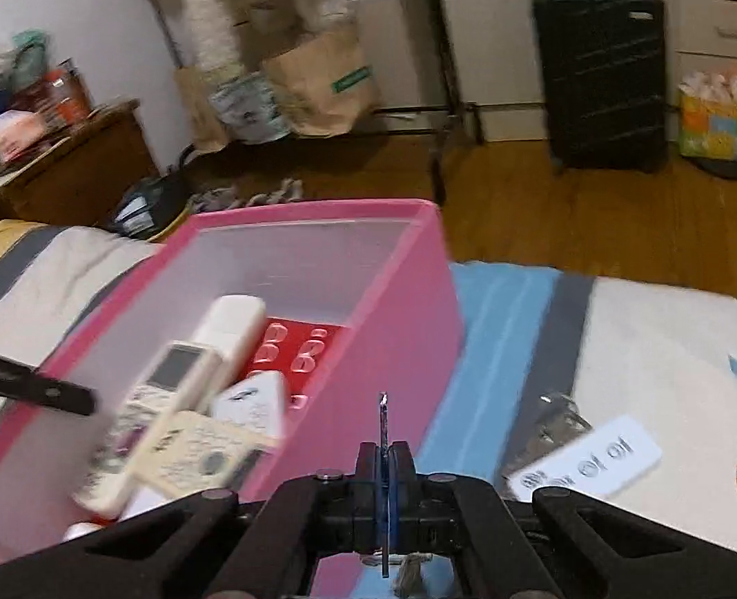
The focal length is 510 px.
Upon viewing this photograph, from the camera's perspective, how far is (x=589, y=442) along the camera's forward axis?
0.258m

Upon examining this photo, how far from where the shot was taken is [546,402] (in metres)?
0.288

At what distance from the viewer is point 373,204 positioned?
0.307 meters

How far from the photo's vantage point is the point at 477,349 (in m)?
0.339

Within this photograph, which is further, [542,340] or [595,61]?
[595,61]

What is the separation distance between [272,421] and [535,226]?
105.4 cm

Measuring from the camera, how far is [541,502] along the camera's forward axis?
0.083 meters

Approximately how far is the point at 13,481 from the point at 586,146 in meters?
1.447

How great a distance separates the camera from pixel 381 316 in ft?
0.752

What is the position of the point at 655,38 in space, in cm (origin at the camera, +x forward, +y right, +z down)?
(103.0, 71.2, -67.6)

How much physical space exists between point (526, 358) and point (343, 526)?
0.256 meters

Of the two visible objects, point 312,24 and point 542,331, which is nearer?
point 542,331

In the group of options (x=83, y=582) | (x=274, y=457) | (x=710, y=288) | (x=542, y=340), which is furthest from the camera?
(x=710, y=288)

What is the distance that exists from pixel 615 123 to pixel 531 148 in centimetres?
33.0

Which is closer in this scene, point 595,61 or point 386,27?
point 595,61

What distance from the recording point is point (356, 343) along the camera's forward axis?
8.29 inches

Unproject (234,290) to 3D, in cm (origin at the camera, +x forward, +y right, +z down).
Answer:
(40.9, -10.8, -0.8)

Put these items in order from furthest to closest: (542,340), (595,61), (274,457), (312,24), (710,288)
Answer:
(312,24) > (595,61) > (710,288) > (542,340) > (274,457)

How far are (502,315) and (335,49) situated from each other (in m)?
1.306

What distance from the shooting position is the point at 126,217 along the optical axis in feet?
3.569

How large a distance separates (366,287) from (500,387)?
0.113 m

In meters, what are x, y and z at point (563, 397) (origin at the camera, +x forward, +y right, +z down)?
(0.288, 0.116, 0.057)

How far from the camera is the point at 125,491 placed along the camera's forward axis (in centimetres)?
27.2
